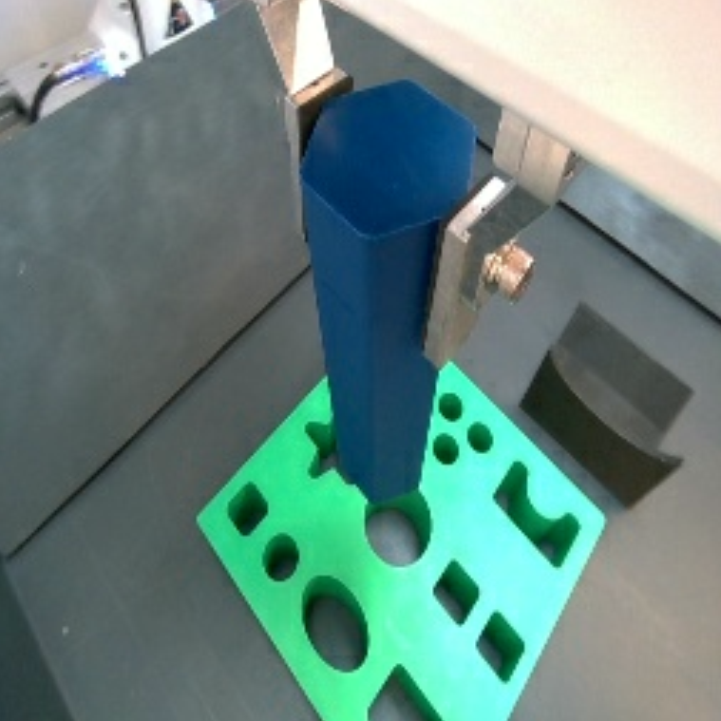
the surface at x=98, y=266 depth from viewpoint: 38 cm
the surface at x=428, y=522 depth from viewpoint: 36 cm
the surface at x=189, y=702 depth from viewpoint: 33 cm
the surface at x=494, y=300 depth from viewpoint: 51 cm
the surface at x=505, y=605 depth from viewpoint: 32 cm
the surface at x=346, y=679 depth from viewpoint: 30 cm
